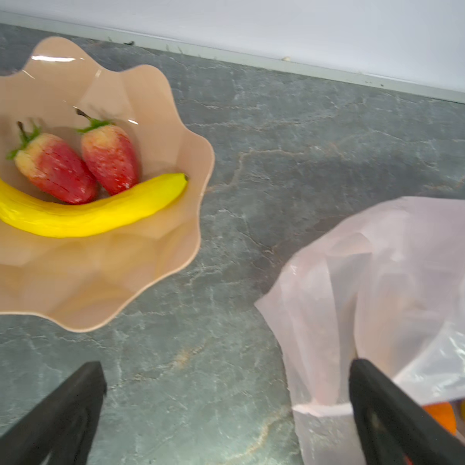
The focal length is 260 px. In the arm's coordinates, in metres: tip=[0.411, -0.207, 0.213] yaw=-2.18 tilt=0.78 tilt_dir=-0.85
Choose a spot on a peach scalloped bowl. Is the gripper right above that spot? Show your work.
Peach scalloped bowl: at (73, 281)
Spot straight below the gripper: (174, 335)
Gap right in the picture ≈ -0.098 m
Gap up in the picture ≈ 0.048 m
Picture right, in the arm's axes = (cos(yaw), sin(yaw)) = (cos(-2.18), sin(-2.18)) = (-0.572, -0.820)
Picture up, in the arm's axes = (-sin(yaw), cos(yaw)) = (0.820, -0.572)
Move = gap right × picture right + gap up × picture up = -0.098 × (-0.572, -0.820) + 0.048 × (0.820, -0.572) = (0.095, 0.053) m
Goal = tip + move = (0.411, -0.207) + (0.095, 0.053) = (0.506, -0.154) m
Length of the move = √(0.095² + 0.053²) = 0.109 m
Lined up (within 0.02 m)? 0.109 ≥ 0.02, so no
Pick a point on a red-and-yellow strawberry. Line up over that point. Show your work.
Red-and-yellow strawberry: at (47, 160)
Spot straight below the gripper: (174, 335)
Gap right in the picture ≈ -0.129 m
Gap up in the picture ≈ 0.149 m
Picture right, in the arm's axes = (cos(yaw), sin(yaw)) = (cos(-2.18), sin(-2.18)) = (-0.572, -0.820)
Picture up, in the arm's axes = (-sin(yaw), cos(yaw)) = (0.820, -0.572)
Move = gap right × picture right + gap up × picture up = -0.129 × (-0.572, -0.820) + 0.149 × (0.820, -0.572) = (0.196, 0.021) m
Goal = tip + move = (0.411, -0.207) + (0.196, 0.021) = (0.607, -0.186) m
Length of the move = √(0.196² + 0.021²) = 0.197 m
Lined up already (within 0.02 m)? 0.197 ≥ 0.02, so no
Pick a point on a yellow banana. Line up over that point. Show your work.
Yellow banana: at (44, 218)
Spot straight below the gripper: (174, 335)
Gap right in the picture ≈ -0.127 m
Gap up in the picture ≈ 0.100 m
Picture right, in the arm's axes = (cos(yaw), sin(yaw)) = (cos(-2.18), sin(-2.18)) = (-0.572, -0.820)
Picture up, in the arm's axes = (-sin(yaw), cos(yaw)) = (0.820, -0.572)
Move = gap right × picture right + gap up × picture up = -0.127 × (-0.572, -0.820) + 0.100 × (0.820, -0.572) = (0.155, 0.047) m
Goal = tip + move = (0.411, -0.207) + (0.155, 0.047) = (0.566, -0.160) m
Length of the move = √(0.155² + 0.047²) = 0.162 m
Lined up already (within 0.02 m)? 0.162 ≥ 0.02, so no
